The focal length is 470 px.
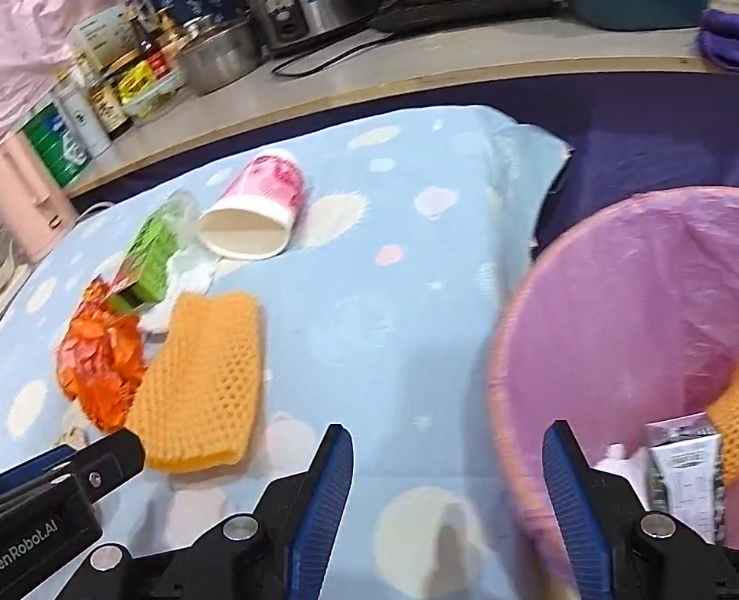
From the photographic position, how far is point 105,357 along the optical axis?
273 millimetres

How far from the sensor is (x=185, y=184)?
56.1 cm

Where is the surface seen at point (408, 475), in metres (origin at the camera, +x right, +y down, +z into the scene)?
(0.016, 0.079, 0.203)

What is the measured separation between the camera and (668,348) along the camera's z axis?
10.74 inches

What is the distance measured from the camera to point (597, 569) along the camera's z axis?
0.062 metres

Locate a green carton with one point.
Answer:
(149, 252)

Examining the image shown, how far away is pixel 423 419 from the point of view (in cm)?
22.2

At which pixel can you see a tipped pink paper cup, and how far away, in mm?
(253, 214), 337 mm

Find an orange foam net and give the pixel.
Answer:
[207,379]

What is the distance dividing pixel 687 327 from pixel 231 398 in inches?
11.37

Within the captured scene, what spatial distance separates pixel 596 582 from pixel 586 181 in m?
0.617

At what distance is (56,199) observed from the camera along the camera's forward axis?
0.781 meters

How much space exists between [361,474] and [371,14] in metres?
0.889

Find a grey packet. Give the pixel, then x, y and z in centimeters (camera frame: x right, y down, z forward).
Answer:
(689, 478), at (18.7, 10.7, 22.1)

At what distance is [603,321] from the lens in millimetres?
248

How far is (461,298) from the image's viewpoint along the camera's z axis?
0.271m

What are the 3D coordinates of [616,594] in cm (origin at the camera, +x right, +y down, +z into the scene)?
(3.6, 4.5, 5.4)

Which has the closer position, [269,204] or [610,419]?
[610,419]

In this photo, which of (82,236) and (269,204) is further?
(82,236)

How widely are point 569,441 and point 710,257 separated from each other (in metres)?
0.224

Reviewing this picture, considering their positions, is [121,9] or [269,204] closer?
[269,204]
